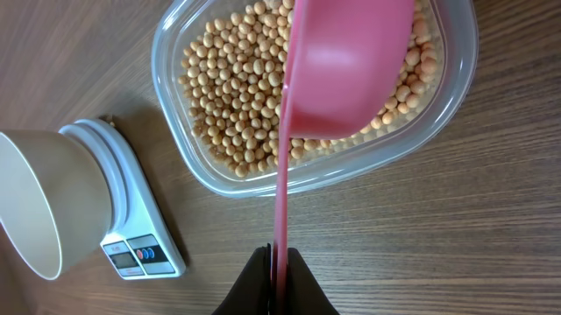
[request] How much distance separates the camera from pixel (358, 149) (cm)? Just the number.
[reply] 13.0
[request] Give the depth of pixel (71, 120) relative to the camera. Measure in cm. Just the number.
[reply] 40.0
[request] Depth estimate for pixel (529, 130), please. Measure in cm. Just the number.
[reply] 14.7
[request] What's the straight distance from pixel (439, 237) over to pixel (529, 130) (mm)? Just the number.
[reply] 80
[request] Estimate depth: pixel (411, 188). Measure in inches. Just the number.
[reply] 7.3
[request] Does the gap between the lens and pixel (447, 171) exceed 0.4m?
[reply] nope
